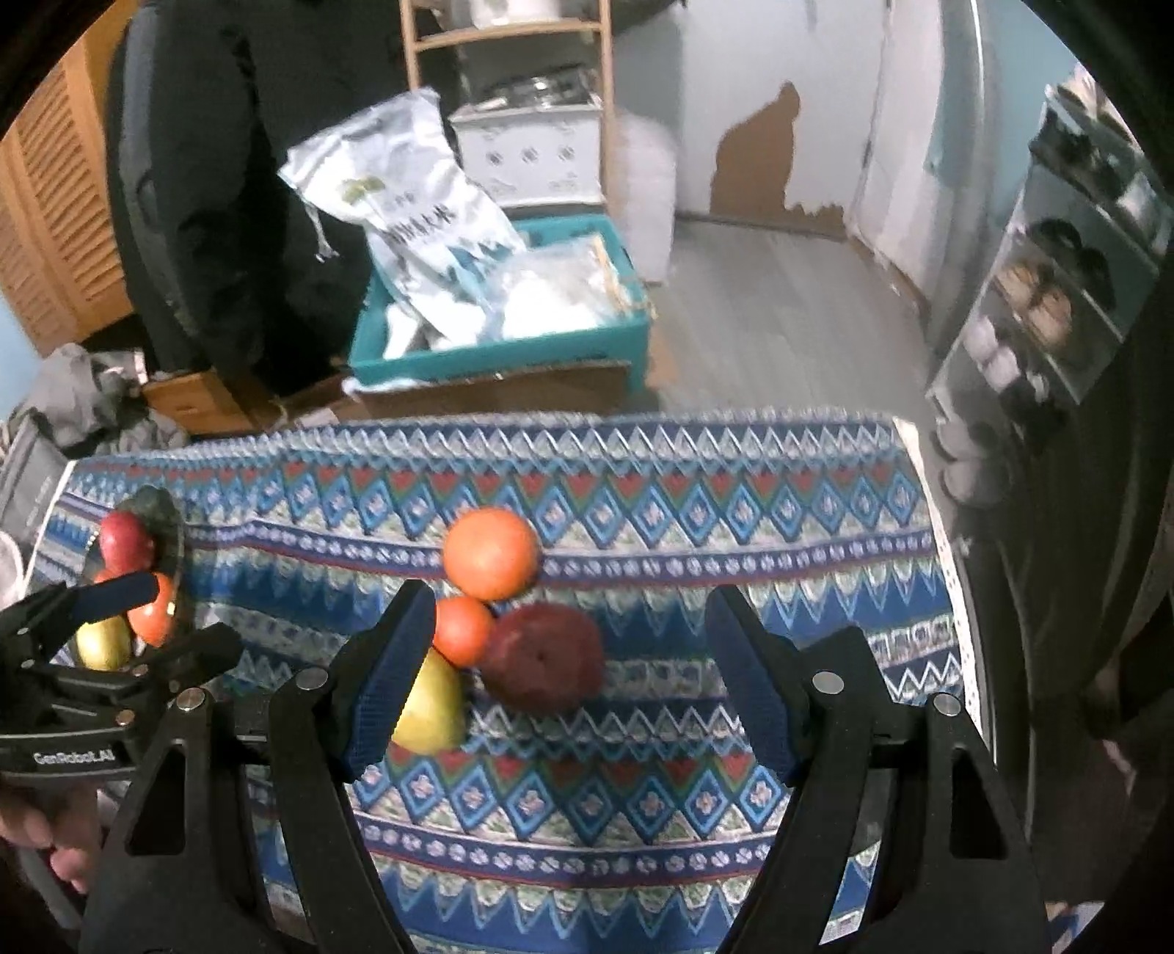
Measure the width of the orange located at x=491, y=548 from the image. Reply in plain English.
6.2 centimeters wide.
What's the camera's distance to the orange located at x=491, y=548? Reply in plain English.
27.4 centimeters.
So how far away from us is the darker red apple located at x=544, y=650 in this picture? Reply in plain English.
It's roughly 23.2 centimeters from the lens.
